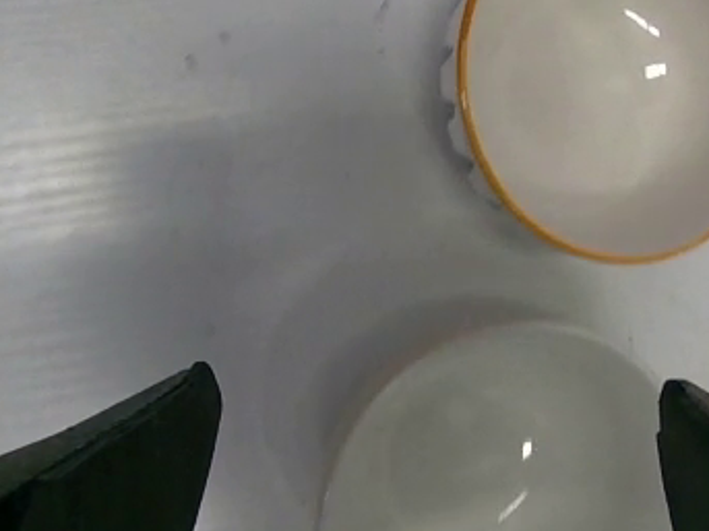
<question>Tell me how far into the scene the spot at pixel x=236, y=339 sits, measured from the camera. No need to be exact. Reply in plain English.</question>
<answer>The estimated depth of the spot at pixel x=236, y=339 from the camera is 10 in.</answer>
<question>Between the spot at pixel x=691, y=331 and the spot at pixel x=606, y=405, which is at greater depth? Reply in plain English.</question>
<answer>When the spot at pixel x=691, y=331 and the spot at pixel x=606, y=405 are compared by camera distance, the farther is the spot at pixel x=691, y=331.</answer>
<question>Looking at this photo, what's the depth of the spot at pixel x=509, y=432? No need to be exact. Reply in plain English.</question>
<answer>The camera is separated from the spot at pixel x=509, y=432 by 11 in.</answer>
